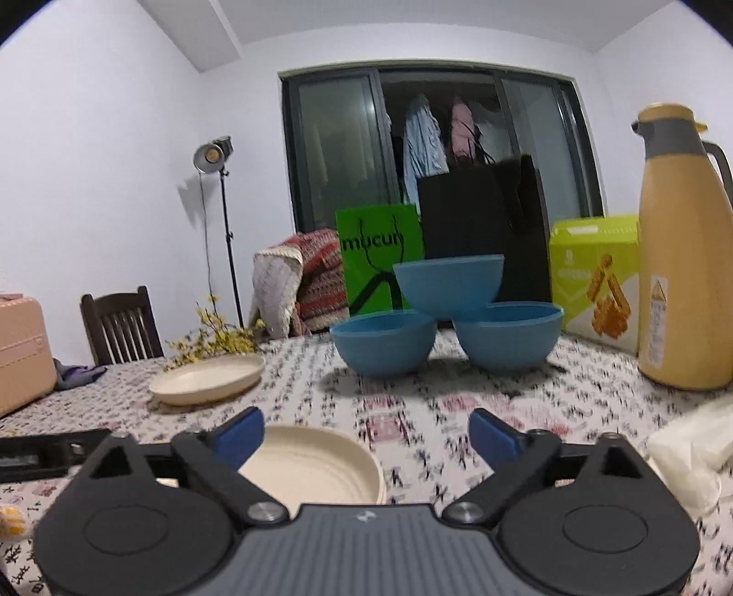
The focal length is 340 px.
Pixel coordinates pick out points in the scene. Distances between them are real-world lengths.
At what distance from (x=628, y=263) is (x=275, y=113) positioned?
2301 millimetres

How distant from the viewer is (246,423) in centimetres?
11.7

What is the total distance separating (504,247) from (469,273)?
281mm

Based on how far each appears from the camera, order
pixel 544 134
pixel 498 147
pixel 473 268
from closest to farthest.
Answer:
pixel 473 268, pixel 544 134, pixel 498 147

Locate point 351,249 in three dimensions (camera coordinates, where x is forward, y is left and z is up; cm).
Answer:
(70.0, 3.4, 16.9)

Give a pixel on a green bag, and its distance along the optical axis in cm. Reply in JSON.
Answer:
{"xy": [378, 262], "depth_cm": 70.4}

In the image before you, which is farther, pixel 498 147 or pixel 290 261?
pixel 498 147

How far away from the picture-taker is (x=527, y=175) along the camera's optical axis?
0.540 m

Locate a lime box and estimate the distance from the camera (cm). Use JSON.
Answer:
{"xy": [596, 275], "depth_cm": 44.2}

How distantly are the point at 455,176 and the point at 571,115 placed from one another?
100.90 inches

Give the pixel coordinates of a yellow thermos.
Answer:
(683,266)

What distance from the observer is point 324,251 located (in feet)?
4.203

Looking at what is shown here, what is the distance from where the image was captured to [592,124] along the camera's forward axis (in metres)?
1.998

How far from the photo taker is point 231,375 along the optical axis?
21.93 inches

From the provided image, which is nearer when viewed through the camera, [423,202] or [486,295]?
[486,295]

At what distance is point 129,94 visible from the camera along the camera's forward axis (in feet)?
3.438

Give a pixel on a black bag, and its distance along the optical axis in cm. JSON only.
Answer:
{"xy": [481, 220], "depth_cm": 62.0}

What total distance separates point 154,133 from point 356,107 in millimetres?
1379

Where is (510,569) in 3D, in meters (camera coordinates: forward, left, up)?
(0.039, -0.022, -0.037)

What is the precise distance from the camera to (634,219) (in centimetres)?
35.0

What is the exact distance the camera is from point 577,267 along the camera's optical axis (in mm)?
483

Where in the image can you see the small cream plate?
[209,378]
